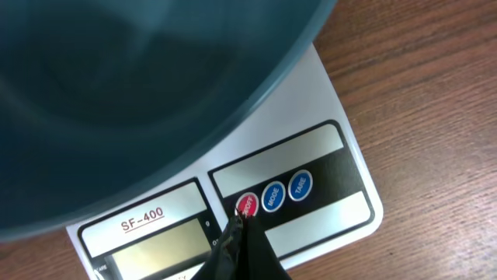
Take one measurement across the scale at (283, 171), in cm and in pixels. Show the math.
True size ~ 15.2 cm
Edge pixels: (83, 263), (352, 134)
Size in the image = sqrt((352 - 83)**2 + (263 - 134)**2) = 298 px
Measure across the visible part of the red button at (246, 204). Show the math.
True size ~ 1.1 cm
Edge pixels: (236, 204), (258, 204)
Size in the image = 258 - 236 = 22 px
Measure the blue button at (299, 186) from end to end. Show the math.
True size ~ 1.6 cm
Edge pixels: (295, 201), (305, 170)
Size in the image = sqrt((305 - 295)**2 + (201 - 170)**2) = 33 px
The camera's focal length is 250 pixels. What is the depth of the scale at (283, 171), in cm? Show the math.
Distance = focal length * true size / size in the image = 250 * 15.2 / 298 = 12.8 cm
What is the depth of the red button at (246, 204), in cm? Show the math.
Distance = focal length * true size / size in the image = 250 * 1.1 / 22 = 12.5 cm
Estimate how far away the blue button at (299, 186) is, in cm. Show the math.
Distance = focal length * true size / size in the image = 250 * 1.6 / 33 = 12.1 cm
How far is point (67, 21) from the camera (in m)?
0.116
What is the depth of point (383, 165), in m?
0.141
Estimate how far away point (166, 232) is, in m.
0.127
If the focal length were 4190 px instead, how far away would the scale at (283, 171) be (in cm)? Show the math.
Distance = focal length * true size / size in the image = 4190 * 15.2 / 298 = 213.7 cm
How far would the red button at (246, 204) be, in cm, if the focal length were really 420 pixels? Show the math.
Distance = focal length * true size / size in the image = 420 * 1.1 / 22 = 21.0 cm
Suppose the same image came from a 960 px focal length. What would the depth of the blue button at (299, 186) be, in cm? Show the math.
Distance = focal length * true size / size in the image = 960 * 1.6 / 33 = 46.5 cm
